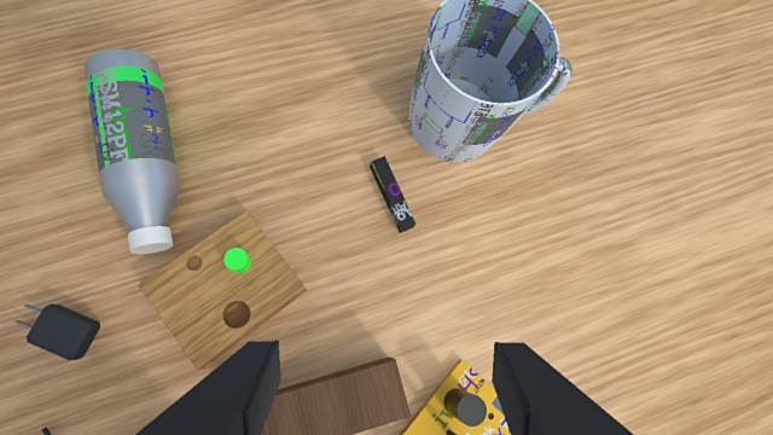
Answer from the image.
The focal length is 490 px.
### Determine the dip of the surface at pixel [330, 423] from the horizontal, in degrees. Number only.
0

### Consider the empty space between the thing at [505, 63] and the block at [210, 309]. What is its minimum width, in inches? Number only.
6

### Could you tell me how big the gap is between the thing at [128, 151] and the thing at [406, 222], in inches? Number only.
6

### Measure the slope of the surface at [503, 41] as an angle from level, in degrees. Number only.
89

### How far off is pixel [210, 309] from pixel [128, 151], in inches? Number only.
5

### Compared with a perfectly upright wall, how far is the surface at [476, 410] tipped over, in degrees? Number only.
90

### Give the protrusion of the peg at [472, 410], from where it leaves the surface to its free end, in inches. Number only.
2

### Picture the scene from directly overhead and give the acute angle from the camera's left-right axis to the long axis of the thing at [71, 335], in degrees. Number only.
23

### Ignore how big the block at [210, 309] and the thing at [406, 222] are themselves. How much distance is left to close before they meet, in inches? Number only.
4

